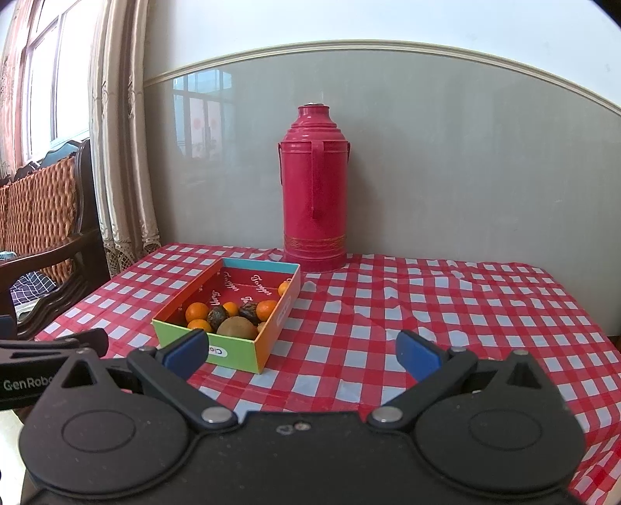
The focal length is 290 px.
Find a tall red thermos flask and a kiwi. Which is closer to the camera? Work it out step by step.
Tall red thermos flask: at (313, 151), depth ~ 50.2 cm
Kiwi: at (238, 326), depth ~ 39.3 cm
Depths: 39.3 < 50.2
Closer: kiwi
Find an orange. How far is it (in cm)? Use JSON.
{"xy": [197, 311], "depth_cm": 43.3}
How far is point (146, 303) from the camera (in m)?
0.513
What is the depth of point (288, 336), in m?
0.437
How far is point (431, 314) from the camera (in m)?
0.470
